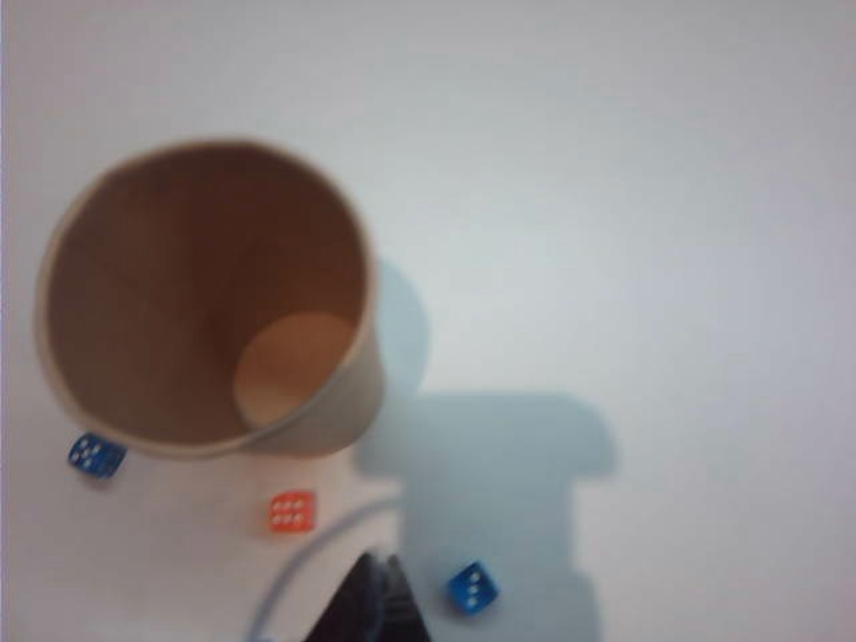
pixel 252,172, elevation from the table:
8.1 centimeters
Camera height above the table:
20.8 centimeters
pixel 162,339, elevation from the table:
5.0 centimeters
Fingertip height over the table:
10.6 centimeters
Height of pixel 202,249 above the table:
5.6 centimeters
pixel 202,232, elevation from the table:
6.2 centimeters
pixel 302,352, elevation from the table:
0.0 centimeters
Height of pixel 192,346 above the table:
3.4 centimeters
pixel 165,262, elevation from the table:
6.2 centimeters
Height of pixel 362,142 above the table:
0.0 centimeters
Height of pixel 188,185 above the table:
7.9 centimeters
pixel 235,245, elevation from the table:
5.1 centimeters
